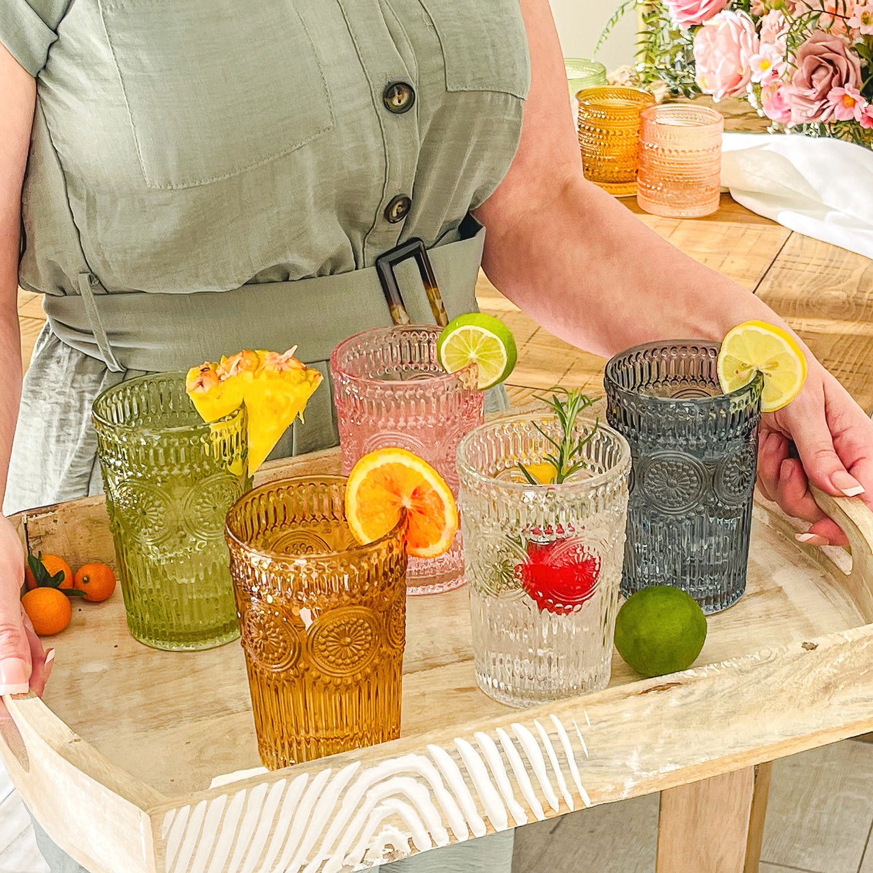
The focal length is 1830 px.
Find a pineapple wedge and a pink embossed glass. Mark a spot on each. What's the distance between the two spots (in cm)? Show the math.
Pineapple wedge: pixel (258, 393), depth ≈ 93.1 cm
Pink embossed glass: pixel (406, 417), depth ≈ 97.2 cm
Gap across the image ≈ 7.5 cm
Depth gap = 97.2 − 93.1 = 4.1 cm
Distance = √(gap across the image² + depth gap²) = √(7.5² + 4.1²) = 8.5 cm
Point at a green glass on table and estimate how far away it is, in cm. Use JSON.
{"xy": [171, 509], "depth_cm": 94.1}
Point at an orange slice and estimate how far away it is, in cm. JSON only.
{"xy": [399, 492], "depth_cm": 88.6}
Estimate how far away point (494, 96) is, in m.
1.126
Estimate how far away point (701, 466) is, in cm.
94.7
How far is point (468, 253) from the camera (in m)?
1.191
